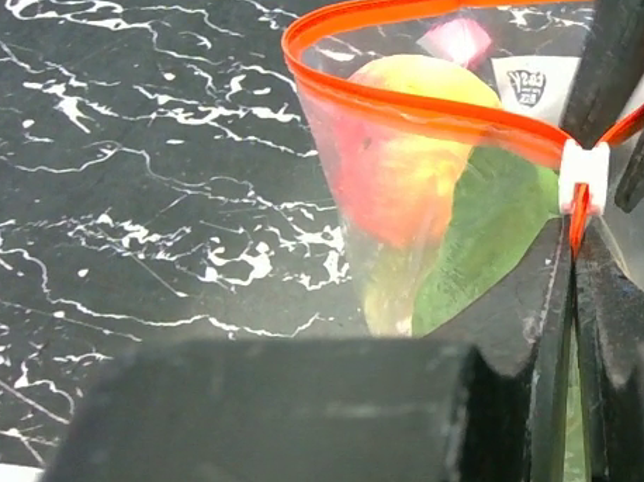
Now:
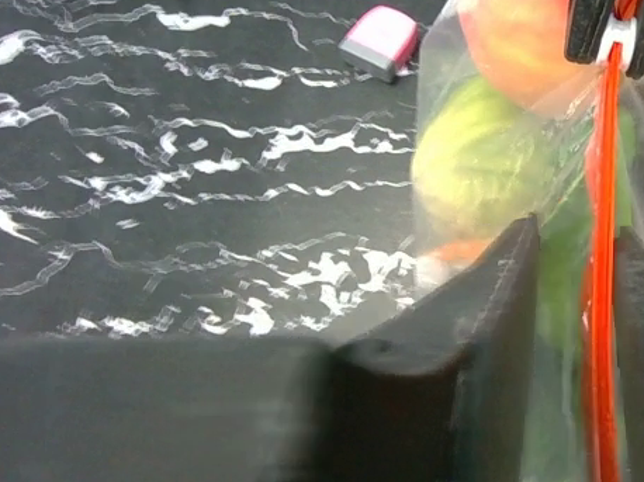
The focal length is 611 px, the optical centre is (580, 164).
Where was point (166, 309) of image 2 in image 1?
[182, 230]
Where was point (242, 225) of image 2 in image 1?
[274, 172]
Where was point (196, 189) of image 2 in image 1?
[244, 127]
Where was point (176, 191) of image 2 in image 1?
[226, 125]
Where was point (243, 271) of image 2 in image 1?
[262, 216]
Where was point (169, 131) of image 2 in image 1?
[242, 73]
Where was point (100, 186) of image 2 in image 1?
[163, 102]
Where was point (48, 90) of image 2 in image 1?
[152, 10]
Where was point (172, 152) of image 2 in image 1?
[235, 90]
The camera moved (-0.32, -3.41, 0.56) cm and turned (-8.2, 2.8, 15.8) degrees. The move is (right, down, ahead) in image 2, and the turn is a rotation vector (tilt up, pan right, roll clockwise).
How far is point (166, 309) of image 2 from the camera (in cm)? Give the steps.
Same point in image 1: (182, 230)
Lens distortion: too large to triangulate
Estimated depth ≈ 39.0 cm
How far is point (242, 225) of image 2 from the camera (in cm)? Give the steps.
Same point in image 1: (274, 172)
Lens distortion: small
With the camera's turn undone = (274, 172) rotated by (8.2, -2.8, -15.8) degrees = (239, 174)
Disparity in y = 174 - 225 = -51 px
Pixels from centre = 174 - 164 = 10 px
Depth = (focal length × move down - pixels from centre × move ahead) / disparity = (611 × (-3.41) - 10 × 0.56) / (-51) = (-2083.51 - 5.6) / (-51) = -2089.11 / (-51) = 41.0 cm
